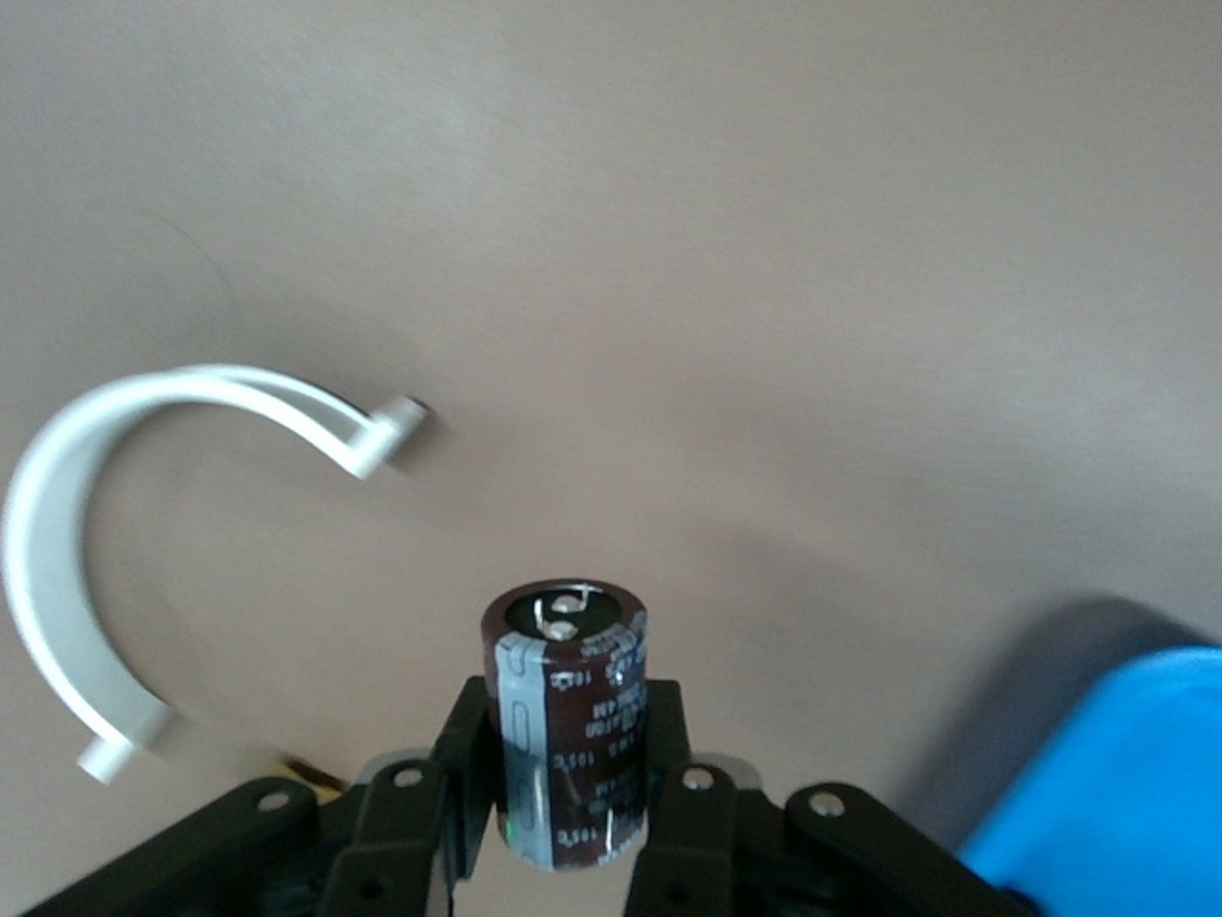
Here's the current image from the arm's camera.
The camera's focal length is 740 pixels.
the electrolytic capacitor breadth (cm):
3
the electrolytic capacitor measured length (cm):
5
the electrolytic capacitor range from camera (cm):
13
